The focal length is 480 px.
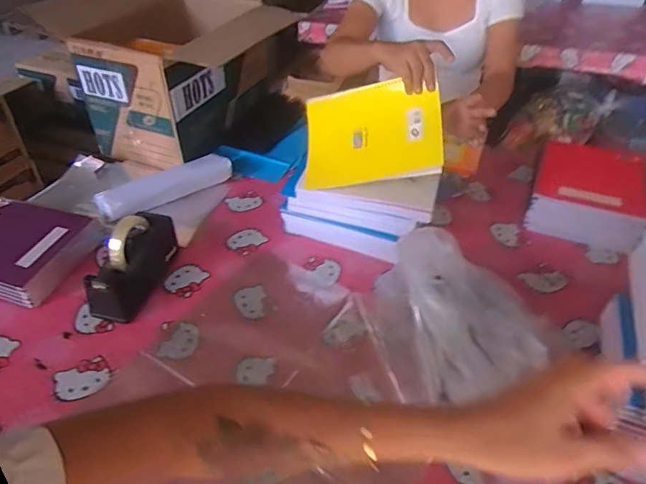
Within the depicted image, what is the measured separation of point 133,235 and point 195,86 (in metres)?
0.455

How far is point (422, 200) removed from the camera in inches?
36.18

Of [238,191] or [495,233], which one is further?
[238,191]

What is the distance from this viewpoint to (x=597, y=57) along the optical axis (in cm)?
198.1

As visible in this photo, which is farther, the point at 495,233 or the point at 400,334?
the point at 495,233

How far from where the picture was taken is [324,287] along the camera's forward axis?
3.026ft

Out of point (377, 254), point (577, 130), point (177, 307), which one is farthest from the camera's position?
point (577, 130)

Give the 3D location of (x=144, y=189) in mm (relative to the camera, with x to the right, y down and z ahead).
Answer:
(-388, -115, 1029)

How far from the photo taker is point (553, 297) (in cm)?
90.9

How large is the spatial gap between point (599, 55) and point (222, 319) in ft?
6.288

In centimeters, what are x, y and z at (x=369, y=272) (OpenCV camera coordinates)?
(8.8, 5.9, 93.0)

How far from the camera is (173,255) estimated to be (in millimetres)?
935

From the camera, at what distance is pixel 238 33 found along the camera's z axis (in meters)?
1.197

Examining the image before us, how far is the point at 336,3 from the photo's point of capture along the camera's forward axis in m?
2.658

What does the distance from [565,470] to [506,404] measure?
0.052m

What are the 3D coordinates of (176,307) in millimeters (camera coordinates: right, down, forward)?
(-266, 120, 859)

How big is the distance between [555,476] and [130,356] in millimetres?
651

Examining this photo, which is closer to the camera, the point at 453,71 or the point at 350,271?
the point at 350,271

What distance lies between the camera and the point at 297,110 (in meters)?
1.548

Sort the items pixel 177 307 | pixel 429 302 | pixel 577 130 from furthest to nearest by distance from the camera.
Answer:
pixel 577 130 → pixel 177 307 → pixel 429 302

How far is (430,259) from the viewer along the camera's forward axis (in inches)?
28.55

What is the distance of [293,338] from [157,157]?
64.1 cm

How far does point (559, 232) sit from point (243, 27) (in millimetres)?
884
